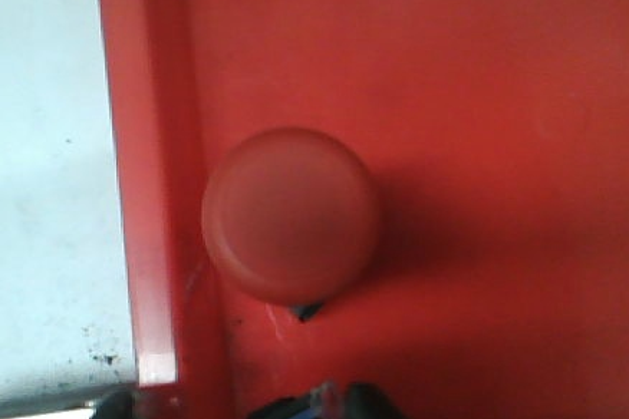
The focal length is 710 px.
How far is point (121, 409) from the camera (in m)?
0.10
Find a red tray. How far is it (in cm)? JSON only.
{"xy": [507, 68], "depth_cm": 22.8}
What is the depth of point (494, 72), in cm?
22.8
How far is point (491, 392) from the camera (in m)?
0.21
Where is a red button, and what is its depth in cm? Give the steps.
Position in the image: (290, 200)
Opposite edges: (203, 217), (379, 217)
Size in pixels = 379 − 203 = 176 px
Actual size ≈ 3.7 cm
Distance = focal length × actual size ÷ size in pixels = 710 × 3.7 ÷ 176 = 14.9 cm
